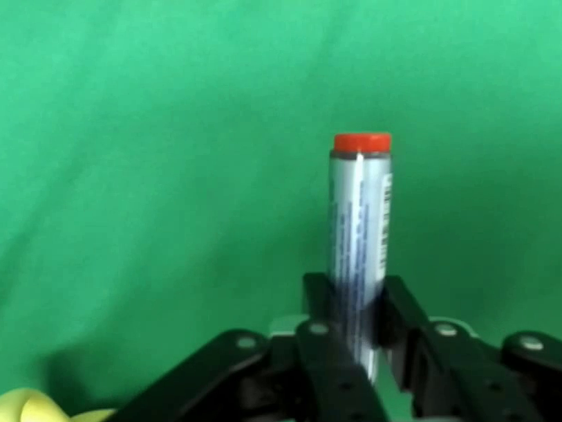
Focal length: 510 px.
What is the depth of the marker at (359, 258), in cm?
16.1
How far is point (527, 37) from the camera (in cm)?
26.2
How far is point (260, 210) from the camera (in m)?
0.244
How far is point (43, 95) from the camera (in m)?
0.211
